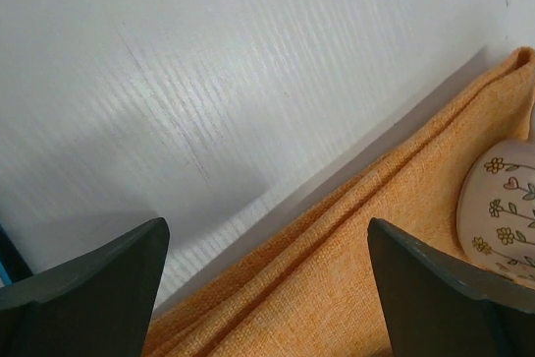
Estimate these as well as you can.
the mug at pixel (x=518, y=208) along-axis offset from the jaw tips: 1.5in.
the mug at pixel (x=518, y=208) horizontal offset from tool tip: Right by 5.3in.
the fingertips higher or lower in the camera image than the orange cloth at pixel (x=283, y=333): Higher.
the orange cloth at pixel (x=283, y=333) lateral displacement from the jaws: Right by 0.3in.
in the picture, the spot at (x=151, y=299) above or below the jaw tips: Below.
